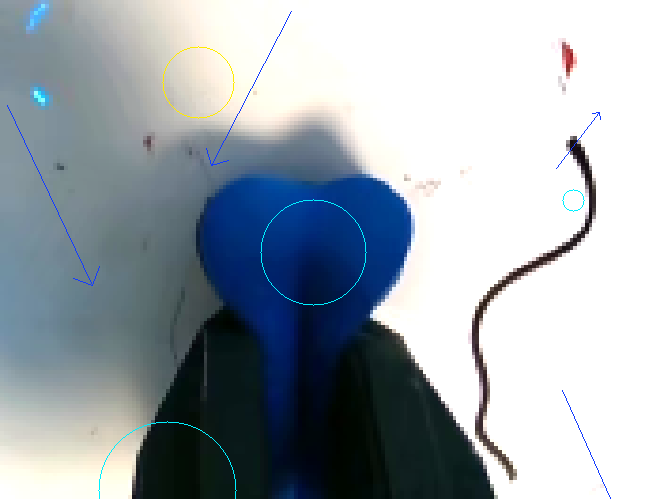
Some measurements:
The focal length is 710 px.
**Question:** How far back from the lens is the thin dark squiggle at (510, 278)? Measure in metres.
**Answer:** About 0.150 m from the camera.

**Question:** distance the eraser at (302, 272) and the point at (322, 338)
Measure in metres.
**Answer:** Approximately 0.011 m.

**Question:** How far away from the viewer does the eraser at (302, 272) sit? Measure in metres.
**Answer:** It's roughly 0.109 m from the lens.

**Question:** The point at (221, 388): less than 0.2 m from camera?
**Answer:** Yes

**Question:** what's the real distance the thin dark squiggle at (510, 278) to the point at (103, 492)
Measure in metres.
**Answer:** Approximately 0.092 m.

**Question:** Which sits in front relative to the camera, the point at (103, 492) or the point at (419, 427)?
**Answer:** The point at (419, 427) is in front.

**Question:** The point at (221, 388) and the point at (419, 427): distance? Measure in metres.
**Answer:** Straight line: 0.026 m.

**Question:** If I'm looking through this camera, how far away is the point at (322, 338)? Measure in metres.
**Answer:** 0.108 m from the camera.

